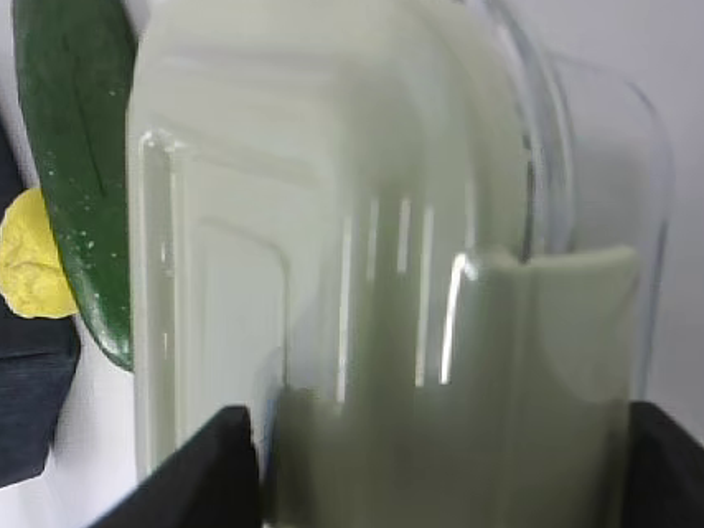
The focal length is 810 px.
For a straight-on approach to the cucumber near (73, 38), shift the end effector 12.0 cm to the left and 3.6 cm up.
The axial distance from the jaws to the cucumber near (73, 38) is 19.4 cm.
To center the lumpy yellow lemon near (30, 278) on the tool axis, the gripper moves 15.1 cm to the left and 5.2 cm down.
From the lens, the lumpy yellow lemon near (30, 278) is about 31.2 cm away.
